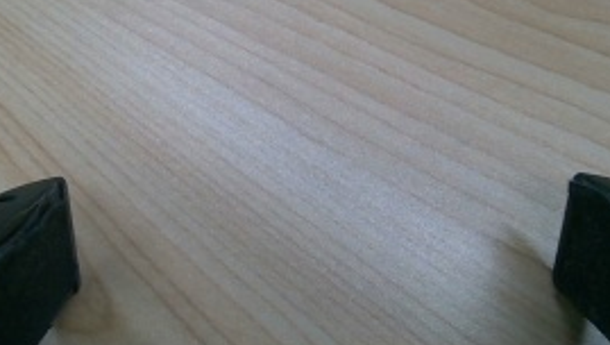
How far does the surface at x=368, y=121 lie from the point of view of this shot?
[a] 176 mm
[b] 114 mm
[b] 114 mm
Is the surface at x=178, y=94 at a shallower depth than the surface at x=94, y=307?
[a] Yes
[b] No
[b] No
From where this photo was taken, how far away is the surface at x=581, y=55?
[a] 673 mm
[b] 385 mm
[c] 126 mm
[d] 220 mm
[c] 126 mm
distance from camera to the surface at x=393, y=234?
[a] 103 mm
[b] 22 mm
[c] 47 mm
[a] 103 mm
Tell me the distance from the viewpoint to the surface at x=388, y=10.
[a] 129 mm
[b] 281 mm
[a] 129 mm
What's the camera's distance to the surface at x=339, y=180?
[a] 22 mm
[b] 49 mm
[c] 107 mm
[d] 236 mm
[c] 107 mm
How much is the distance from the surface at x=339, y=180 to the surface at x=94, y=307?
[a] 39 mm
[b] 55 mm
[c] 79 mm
[b] 55 mm
